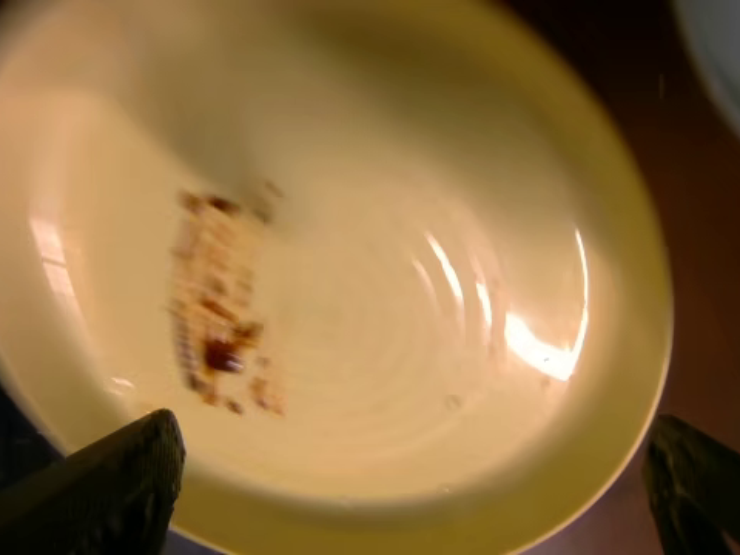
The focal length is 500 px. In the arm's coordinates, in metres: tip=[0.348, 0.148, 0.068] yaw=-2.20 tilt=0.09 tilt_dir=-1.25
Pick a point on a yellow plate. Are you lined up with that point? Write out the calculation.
Yellow plate: at (350, 278)
Spot straight below the gripper: (397, 329)
Error right in the image ~ -0.014 m
Error up in the image ~ 0.016 m
Image right, in the arm's axes = (cos(yaw), sin(yaw)) = (cos(-2.20), sin(-2.20)) = (-0.589, -0.808)
Image up, in the arm's axes = (-sin(yaw), cos(yaw)) = (0.808, -0.589)
Move = error right * image right + error up * image up = -0.014 * (-0.589, -0.808) + 0.016 * (0.808, -0.589) = (0.021, 0.002) m
New position = tip + move = (0.348, 0.148) + (0.021, 0.002) = (0.369, 0.150) m
Distance to move = sqrt(0.021**2 + 0.002**2) = 0.021 m
Lined up (within 0.02 m)? 0.021 >= 0.02, so no
